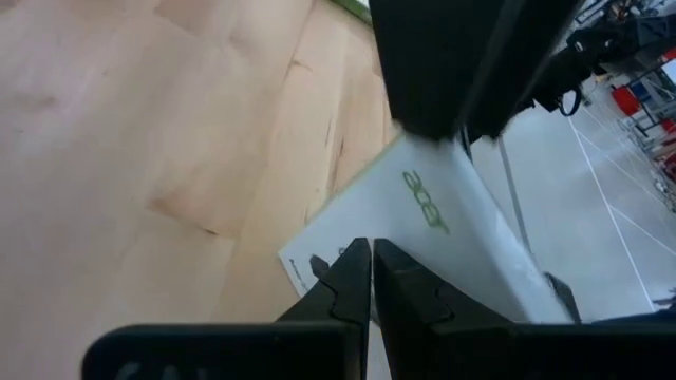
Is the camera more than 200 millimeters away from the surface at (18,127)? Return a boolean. False
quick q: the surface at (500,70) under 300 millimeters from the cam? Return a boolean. True
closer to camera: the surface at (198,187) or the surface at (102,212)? The surface at (102,212).
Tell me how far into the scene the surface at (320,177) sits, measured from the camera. 226 millimeters.
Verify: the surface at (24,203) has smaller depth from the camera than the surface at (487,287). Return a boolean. False
